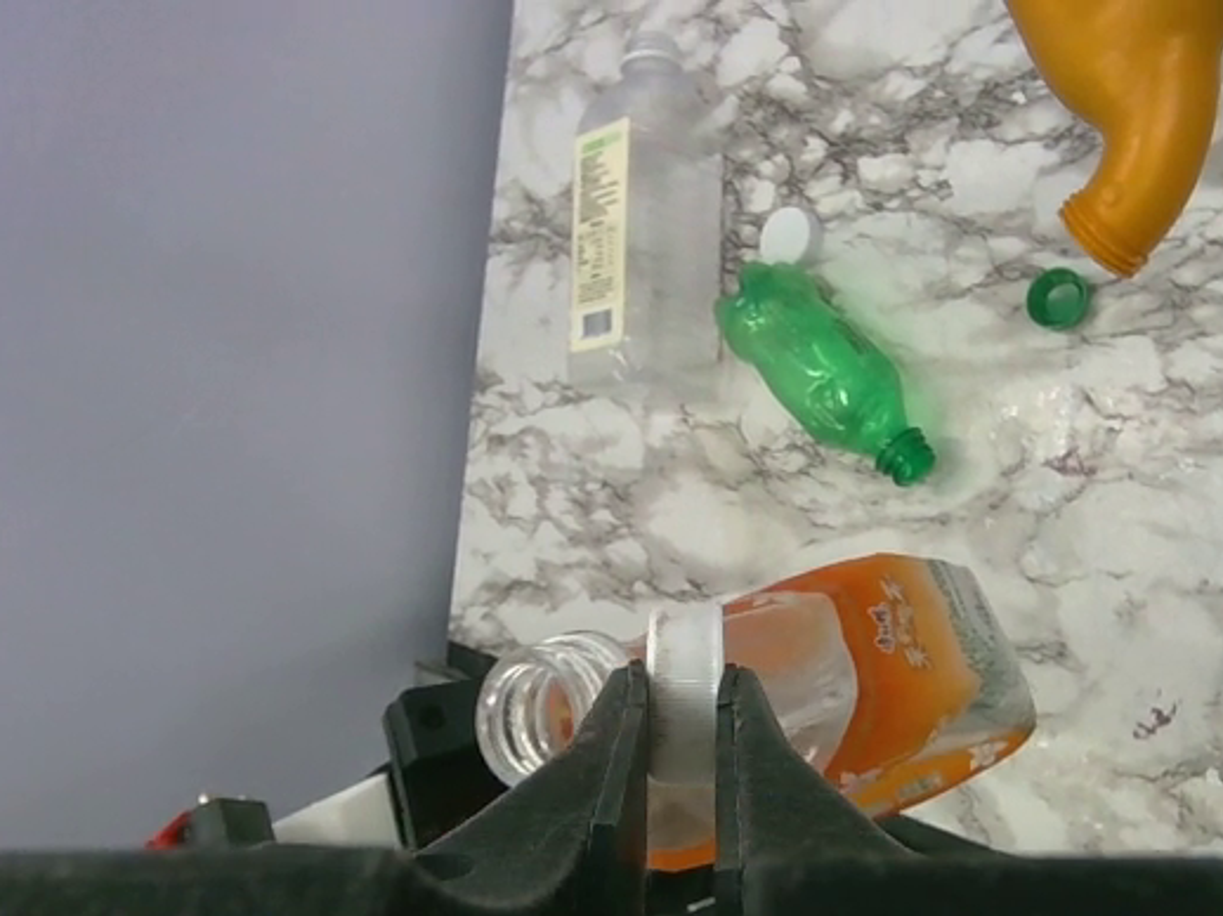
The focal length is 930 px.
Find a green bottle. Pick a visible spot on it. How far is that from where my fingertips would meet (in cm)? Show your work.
Where the fingertips would meet: at (695, 694), depth ≈ 14.9 cm
Green bottle: at (832, 378), depth ≈ 50.3 cm
Forward = object depth - fingertip depth = 50.3 - 14.9 = 35.4 cm
Right of the fingertips ≈ 6.0 cm
Down from the fingertips ≈ -12.5 cm
Distance = √(forward² + right² + down²) = √(35.4² + 6.0² + (-12.5)²) = 38.0 cm
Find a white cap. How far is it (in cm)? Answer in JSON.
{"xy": [789, 234], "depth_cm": 57.2}
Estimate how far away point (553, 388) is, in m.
0.731
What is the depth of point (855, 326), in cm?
55.4
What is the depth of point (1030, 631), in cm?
48.8
